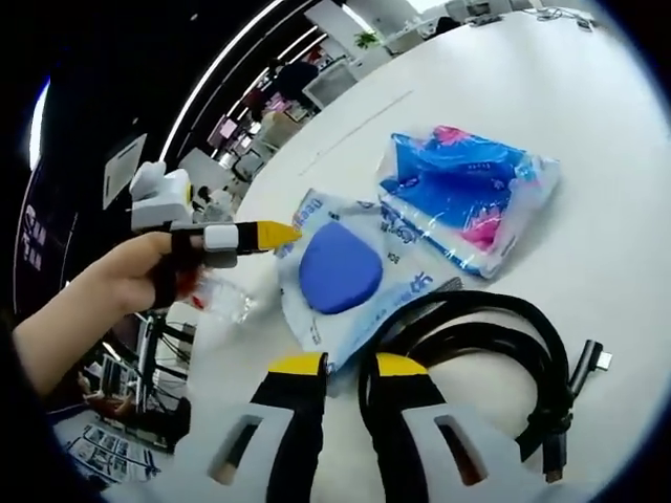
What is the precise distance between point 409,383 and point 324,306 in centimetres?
10.3

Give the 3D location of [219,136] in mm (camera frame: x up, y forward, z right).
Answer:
(1875, 2707, -1993)

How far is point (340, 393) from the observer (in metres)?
0.133

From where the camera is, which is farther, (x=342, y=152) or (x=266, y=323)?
(x=342, y=152)

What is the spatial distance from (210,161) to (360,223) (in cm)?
633.2

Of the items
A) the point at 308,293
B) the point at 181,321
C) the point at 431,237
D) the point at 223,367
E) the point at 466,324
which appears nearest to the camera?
the point at 466,324

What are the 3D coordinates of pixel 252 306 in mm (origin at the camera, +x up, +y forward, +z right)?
(-74, 295, -136)

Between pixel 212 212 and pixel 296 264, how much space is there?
3.165m

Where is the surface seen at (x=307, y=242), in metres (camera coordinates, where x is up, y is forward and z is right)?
(0.014, 0.243, -0.042)

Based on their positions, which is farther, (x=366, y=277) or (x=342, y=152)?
(x=342, y=152)

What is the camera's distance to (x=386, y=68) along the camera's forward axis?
57.5 cm

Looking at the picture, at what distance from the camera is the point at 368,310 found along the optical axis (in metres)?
0.144

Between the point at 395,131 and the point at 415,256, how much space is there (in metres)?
0.213

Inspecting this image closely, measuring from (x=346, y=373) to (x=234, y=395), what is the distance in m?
0.195

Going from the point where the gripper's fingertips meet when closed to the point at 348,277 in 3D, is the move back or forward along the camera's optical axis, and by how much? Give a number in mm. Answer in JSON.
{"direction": "forward", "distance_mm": 42}

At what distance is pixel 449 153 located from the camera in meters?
0.146

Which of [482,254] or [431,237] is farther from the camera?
[431,237]

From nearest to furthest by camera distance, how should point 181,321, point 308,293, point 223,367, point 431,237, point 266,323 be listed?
point 431,237 → point 308,293 → point 266,323 → point 223,367 → point 181,321

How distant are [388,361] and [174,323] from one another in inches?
80.98

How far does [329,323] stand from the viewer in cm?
16.3

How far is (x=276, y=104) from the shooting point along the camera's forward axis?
254.3 cm

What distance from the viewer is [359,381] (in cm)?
11.8

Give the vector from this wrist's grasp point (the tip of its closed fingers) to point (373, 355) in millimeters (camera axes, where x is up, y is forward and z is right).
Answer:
(4, -24, 3)

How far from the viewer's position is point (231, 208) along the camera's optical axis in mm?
2813

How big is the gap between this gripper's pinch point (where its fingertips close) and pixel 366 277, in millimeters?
50

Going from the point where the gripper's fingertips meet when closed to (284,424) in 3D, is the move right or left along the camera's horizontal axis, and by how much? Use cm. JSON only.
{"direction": "left", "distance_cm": 3.0}

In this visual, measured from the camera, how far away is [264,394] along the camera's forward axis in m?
0.067
